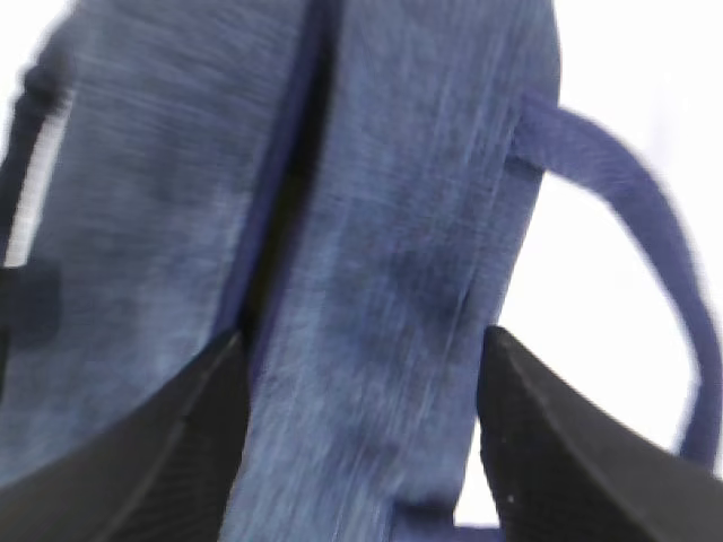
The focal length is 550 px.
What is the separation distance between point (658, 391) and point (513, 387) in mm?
252

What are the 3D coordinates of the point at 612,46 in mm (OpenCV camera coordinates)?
(128, -105, 288)

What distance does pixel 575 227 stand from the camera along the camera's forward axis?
0.977ft

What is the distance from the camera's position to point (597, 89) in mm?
290

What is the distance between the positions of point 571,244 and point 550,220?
0.017 metres

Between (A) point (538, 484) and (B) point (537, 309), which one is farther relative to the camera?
(B) point (537, 309)

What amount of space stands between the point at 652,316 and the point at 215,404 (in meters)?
0.271

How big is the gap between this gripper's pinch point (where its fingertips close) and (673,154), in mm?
245

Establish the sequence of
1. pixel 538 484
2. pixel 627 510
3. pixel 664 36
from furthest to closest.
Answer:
pixel 664 36 > pixel 538 484 > pixel 627 510

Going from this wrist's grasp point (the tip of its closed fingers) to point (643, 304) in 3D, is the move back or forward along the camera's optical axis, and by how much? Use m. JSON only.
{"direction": "forward", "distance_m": 0.177}

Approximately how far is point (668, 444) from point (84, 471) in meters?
0.316

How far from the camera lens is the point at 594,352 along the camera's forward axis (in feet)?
0.994

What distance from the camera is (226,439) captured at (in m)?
0.102

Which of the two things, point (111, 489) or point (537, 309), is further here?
point (537, 309)

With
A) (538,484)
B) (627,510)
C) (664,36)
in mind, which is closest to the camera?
(627,510)

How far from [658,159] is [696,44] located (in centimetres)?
6.0

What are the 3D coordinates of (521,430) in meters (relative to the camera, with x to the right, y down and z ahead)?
(0.026, 0.029, 0.091)

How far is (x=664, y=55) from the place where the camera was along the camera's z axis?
0.286 m

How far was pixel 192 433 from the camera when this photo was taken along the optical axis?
0.277 feet

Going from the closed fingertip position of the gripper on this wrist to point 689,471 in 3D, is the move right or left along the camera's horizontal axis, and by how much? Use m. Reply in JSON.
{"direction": "right", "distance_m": 0.042}

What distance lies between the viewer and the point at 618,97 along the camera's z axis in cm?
29.0

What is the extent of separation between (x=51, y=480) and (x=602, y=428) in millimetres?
73

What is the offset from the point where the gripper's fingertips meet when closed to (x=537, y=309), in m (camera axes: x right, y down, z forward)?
(0.096, 0.007, 0.182)

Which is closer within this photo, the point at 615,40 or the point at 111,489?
the point at 111,489

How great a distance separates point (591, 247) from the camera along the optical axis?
0.978 ft

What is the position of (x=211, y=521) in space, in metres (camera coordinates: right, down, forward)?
(-0.026, 0.046, 0.095)

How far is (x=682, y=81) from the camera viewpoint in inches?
11.28
